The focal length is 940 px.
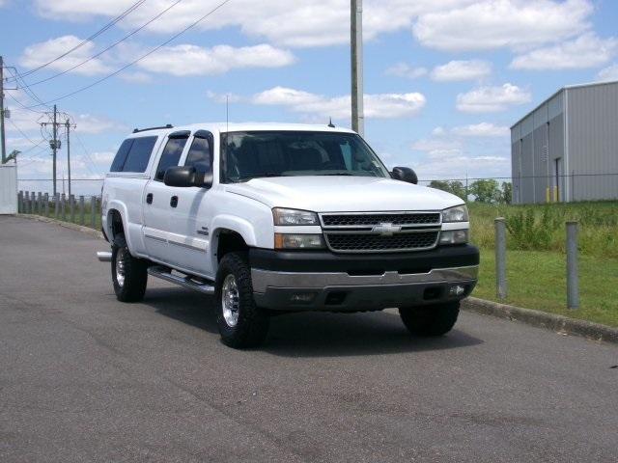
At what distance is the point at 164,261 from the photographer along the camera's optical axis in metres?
10.3

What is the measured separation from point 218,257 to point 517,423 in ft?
12.6

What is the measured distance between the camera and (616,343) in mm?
8492

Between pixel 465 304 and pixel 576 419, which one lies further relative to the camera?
pixel 465 304

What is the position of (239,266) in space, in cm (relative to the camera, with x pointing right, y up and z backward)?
(-60, -31, -814)

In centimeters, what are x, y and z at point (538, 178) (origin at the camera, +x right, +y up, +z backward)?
(1397, 321, -5703)

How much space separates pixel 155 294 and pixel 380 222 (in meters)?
5.50

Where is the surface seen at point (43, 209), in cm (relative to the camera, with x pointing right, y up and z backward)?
(-1054, 86, -3725)

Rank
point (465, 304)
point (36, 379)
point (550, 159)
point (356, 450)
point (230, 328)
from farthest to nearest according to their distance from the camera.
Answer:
point (550, 159) → point (465, 304) → point (230, 328) → point (36, 379) → point (356, 450)

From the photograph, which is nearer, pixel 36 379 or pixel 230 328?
pixel 36 379

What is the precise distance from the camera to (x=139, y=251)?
10938 mm

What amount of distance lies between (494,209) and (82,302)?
728 inches

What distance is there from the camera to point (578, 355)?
8.03m

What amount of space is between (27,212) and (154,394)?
35.5m

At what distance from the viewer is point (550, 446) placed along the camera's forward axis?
17.5ft

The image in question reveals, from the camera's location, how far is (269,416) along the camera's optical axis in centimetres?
597

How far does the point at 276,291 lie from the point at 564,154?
45694mm

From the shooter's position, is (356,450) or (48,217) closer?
(356,450)

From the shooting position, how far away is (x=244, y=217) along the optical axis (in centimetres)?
809

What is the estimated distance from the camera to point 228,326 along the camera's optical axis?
27.5 feet

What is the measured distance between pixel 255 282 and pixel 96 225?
842 inches

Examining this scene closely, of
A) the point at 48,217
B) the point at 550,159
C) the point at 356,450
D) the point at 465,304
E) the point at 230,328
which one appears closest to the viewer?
the point at 356,450

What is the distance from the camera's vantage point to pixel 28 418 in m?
5.97
